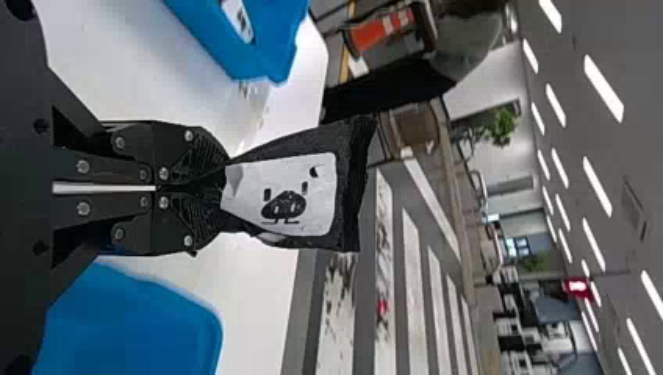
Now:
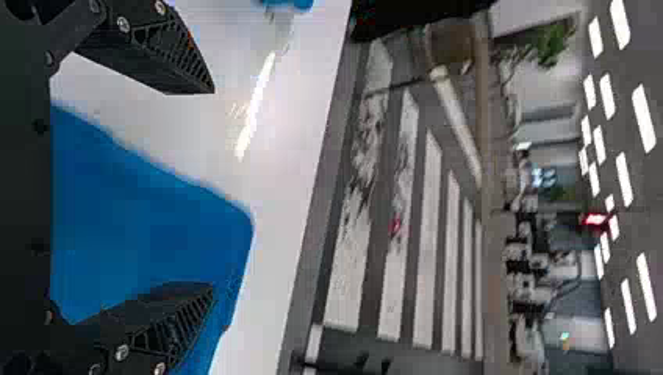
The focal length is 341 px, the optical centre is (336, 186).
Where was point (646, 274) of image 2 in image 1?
[638, 341]
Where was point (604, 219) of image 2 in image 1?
[585, 285]
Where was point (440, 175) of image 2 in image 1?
[419, 253]
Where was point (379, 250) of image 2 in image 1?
[366, 339]
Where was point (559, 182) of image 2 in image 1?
[532, 250]
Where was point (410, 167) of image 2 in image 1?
[389, 247]
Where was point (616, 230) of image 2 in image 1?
[598, 296]
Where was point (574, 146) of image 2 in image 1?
[540, 214]
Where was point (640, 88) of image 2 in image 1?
[585, 160]
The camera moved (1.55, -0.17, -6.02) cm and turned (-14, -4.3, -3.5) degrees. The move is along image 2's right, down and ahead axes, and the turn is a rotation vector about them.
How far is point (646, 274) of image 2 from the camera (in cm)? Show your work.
Match in image 1: (638, 341)
Lens distortion: small
Corrected for the turn = (638, 341) rotated by (14, 4.3, 3.5) degrees = (650, 274)
Shift in x = 650 - 646 = 4 px, too small to triangulate
Estimated depth ≈ 449.3 cm
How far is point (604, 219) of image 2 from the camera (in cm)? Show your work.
Match in image 1: (585, 285)
Lens distortion: small
Corrected for the turn = (585, 285) rotated by (14, 4.3, 3.5) degrees = (609, 218)
Shift in x = 609 - 604 = 5 px, too small to triangulate
Estimated depth ≈ 518.3 cm
